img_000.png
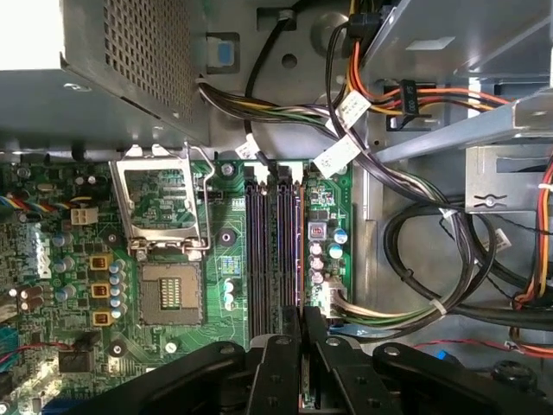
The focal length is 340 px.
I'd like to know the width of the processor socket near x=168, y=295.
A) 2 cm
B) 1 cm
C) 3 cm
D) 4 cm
D

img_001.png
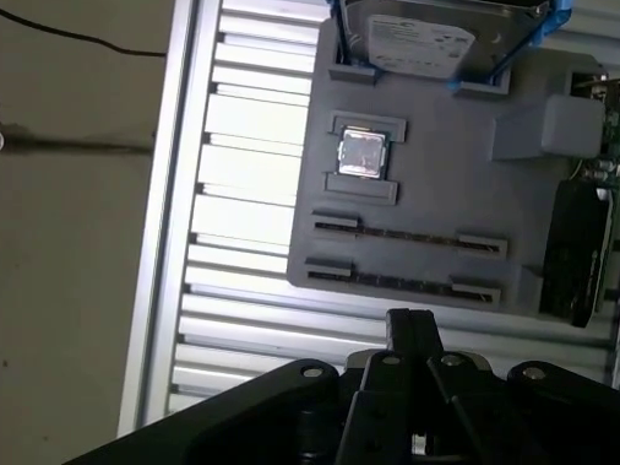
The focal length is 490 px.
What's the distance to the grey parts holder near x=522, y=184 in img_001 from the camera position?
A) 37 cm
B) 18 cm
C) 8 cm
A

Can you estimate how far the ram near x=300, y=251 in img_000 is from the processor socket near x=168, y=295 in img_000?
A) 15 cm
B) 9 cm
B

